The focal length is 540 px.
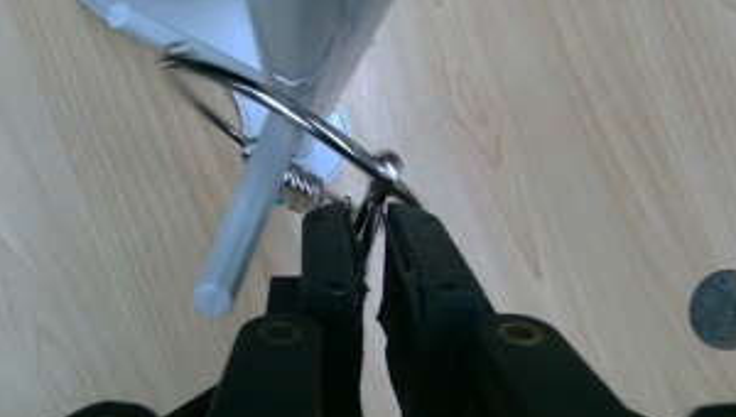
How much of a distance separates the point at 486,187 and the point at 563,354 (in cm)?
25.5

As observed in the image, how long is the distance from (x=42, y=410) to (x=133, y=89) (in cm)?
18.7

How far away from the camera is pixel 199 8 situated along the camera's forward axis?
280 millimetres

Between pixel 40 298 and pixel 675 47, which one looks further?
pixel 675 47

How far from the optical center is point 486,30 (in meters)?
0.311

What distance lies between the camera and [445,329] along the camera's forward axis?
0.075 metres

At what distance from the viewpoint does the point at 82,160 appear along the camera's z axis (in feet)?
0.919

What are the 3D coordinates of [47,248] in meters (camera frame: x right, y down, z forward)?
(-0.177, 0.022, 0.279)

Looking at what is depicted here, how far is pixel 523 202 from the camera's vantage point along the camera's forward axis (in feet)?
1.046

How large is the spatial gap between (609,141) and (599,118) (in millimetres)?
14

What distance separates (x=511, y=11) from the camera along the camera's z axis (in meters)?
0.313

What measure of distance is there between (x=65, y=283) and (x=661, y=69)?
363mm

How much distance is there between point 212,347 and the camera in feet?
0.969

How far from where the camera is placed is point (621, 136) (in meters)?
0.326

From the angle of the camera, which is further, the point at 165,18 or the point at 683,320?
the point at 683,320

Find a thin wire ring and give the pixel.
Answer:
(293, 104)

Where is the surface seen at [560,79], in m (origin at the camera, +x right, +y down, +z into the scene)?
(0.110, -0.074, 0.319)
